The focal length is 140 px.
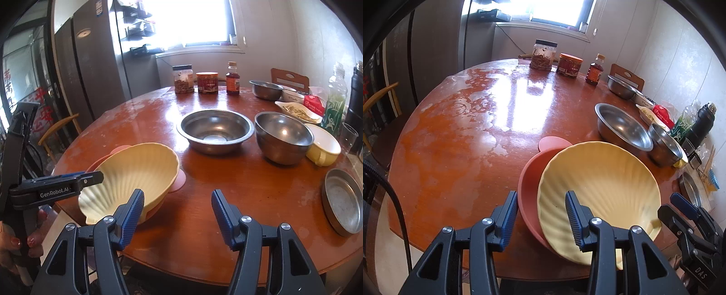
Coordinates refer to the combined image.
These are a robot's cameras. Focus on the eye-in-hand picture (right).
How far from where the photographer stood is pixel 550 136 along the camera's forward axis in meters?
0.221

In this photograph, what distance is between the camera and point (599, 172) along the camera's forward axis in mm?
164

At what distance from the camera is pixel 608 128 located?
21.4 centimetres

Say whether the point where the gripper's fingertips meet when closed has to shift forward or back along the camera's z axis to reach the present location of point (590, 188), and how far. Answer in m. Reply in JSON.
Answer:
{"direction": "forward", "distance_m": 0.026}

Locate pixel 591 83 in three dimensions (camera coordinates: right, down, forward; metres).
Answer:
(0.212, -0.328, 0.524)

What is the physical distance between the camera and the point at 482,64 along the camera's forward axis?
1.501 ft

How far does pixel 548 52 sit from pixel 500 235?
23.91 inches

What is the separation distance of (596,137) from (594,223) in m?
0.208

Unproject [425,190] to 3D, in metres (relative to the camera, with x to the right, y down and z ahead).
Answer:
(-0.140, 0.037, 0.118)

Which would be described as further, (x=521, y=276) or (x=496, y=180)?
(x=496, y=180)

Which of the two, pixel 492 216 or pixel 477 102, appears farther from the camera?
pixel 477 102

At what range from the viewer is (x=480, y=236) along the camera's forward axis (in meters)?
0.064

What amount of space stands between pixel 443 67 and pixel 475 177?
911 millimetres

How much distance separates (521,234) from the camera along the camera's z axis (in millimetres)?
122

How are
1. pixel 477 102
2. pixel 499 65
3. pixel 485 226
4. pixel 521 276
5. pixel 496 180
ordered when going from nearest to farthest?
1. pixel 485 226
2. pixel 521 276
3. pixel 496 180
4. pixel 477 102
5. pixel 499 65

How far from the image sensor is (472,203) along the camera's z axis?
0.129 meters

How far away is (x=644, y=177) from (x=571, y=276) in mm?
146

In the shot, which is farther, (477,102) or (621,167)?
(477,102)

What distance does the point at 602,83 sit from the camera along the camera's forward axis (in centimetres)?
61.6

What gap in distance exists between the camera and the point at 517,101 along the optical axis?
279 mm

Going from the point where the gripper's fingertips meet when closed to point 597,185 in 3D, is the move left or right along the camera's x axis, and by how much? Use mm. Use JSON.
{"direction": "right", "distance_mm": 67}

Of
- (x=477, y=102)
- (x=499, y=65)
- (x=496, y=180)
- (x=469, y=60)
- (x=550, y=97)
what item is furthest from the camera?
(x=469, y=60)

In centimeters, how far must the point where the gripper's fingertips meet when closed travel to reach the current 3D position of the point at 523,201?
2.4

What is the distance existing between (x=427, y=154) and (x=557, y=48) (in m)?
1.420

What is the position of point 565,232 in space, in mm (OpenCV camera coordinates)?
(20, 64, 108)

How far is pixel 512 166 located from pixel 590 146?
98 mm

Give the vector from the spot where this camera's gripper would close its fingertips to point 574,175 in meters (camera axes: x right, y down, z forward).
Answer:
(0.036, -0.015, 0.023)
